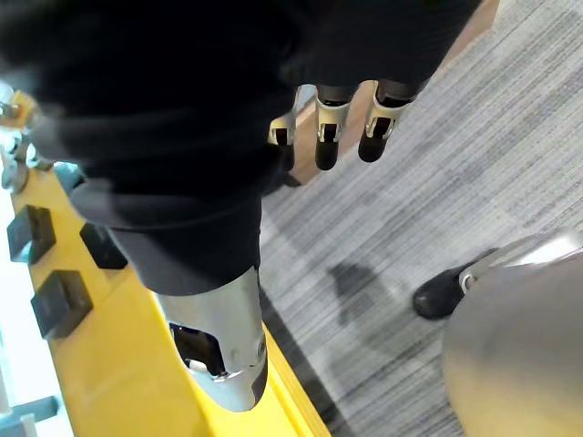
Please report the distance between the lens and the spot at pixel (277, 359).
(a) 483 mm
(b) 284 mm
a
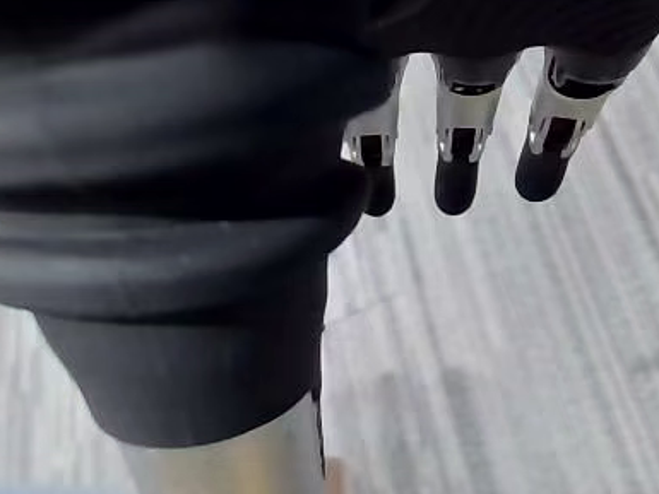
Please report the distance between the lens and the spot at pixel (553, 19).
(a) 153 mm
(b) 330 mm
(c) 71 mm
c
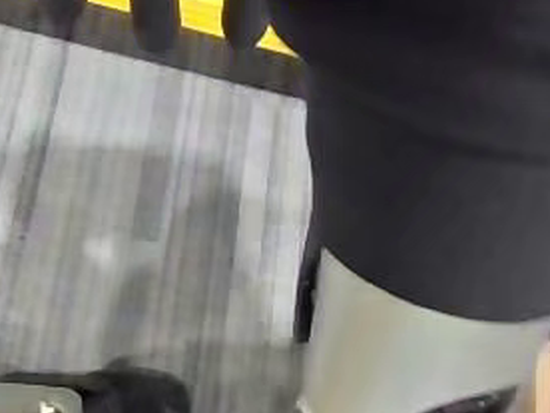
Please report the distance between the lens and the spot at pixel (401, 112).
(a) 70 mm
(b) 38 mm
a
